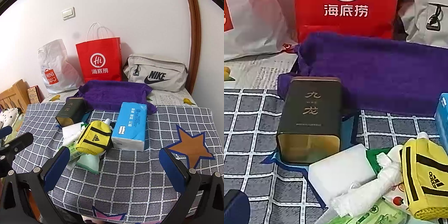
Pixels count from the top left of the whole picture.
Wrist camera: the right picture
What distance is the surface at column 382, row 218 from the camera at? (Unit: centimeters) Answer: I'd estimate 25.1 cm.
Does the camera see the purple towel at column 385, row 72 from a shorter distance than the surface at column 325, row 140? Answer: No.
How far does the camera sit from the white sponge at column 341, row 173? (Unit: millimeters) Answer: Maybe 300 mm.
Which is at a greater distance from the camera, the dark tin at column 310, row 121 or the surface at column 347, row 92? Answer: That would be the surface at column 347, row 92.
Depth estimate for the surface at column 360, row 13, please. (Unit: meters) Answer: The depth is 0.556 m.
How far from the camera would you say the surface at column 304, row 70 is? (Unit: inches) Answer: Looks like 19.1 in.
